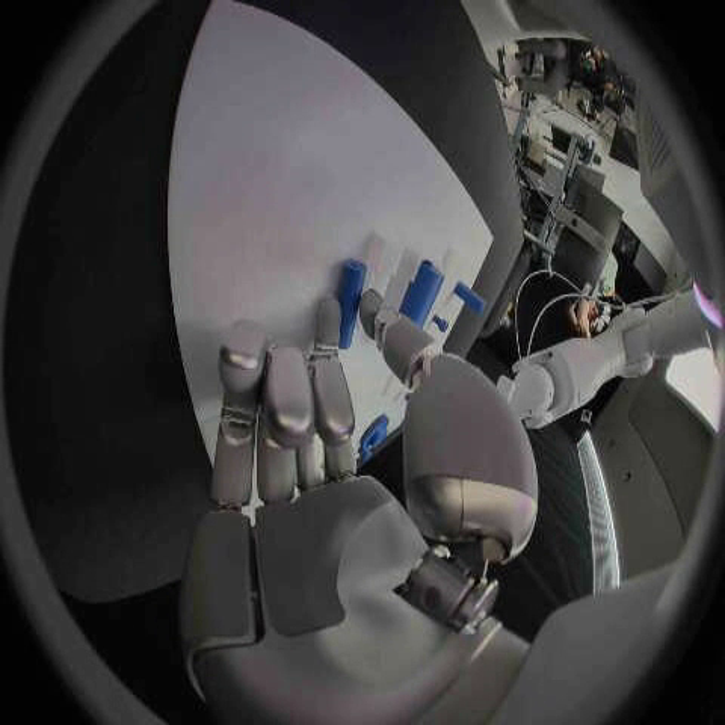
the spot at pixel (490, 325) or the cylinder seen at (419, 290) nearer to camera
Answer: Between the spot at pixel (490, 325) and the cylinder seen at (419, 290), the one more in the foreground is the cylinder seen at (419, 290).
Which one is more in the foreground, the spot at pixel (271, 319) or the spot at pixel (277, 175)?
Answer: Between the spot at pixel (277, 175) and the spot at pixel (271, 319), the nearer to the camera turns out to be the spot at pixel (277, 175).
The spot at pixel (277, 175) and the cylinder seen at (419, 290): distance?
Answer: The distance of the spot at pixel (277, 175) from the cylinder seen at (419, 290) is about 12.2 cm.
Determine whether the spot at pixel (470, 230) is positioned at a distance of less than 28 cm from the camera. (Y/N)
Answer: Y.
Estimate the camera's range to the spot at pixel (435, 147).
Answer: The z-distance from the camera to the spot at pixel (435, 147) is 11.3 cm.
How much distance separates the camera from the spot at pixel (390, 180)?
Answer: The camera is separated from the spot at pixel (390, 180) by 10.7 cm.
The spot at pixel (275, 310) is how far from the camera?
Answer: The spot at pixel (275, 310) appears at a camera distance of 10.9 cm.
